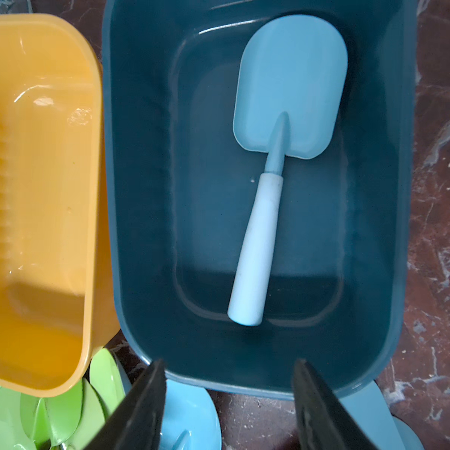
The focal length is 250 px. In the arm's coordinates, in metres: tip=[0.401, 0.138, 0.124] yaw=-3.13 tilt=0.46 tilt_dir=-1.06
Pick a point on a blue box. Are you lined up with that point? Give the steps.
Blue box: pixel (148, 194)
Spot straight below the gripper: (258, 296)
Offset right in the picture: about -0.082 m
Offset up in the picture: about 0.066 m
Picture right, in the arm's axes = (cos(yaw), sin(yaw)) = (cos(-3.13), sin(-3.13)) = (-1.000, -0.012)
Picture up, in the arm's axes = (-sin(yaw), cos(yaw)) = (0.012, -1.000)
Move = offset right * picture right + offset up * picture up = -0.082 * (-1.000, -0.012) + 0.066 * (0.012, -1.000) = (0.083, -0.065) m
Target = tip + move = (0.401, 0.138) + (0.083, -0.065) = (0.484, 0.073) m
Length of the move = sqrt(0.083^2 + (-0.065)^2) = 0.105 m
Lined up (within 0.02 m)? 0.105 >= 0.02, so no
